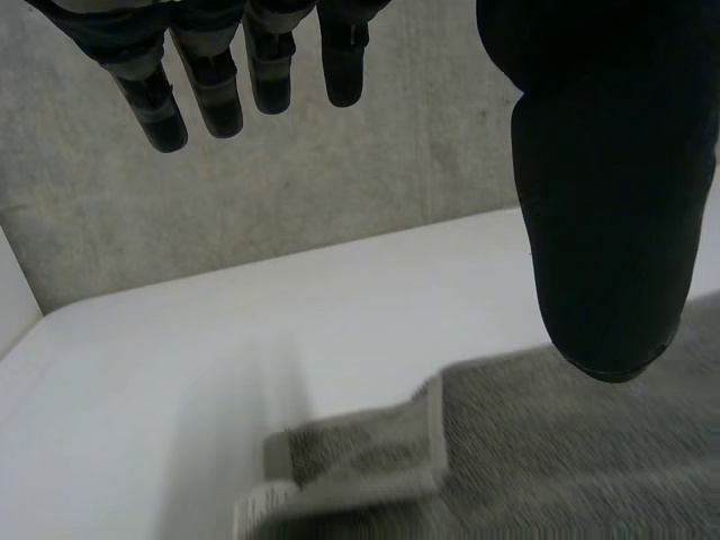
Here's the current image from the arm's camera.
Query: What depth does the camera see pixel 173,309 at? Use centimeters.
Result: 54
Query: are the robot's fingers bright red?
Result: no, they're black
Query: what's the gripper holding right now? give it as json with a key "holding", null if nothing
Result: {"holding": null}
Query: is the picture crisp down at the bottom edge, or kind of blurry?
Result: kind of blurry
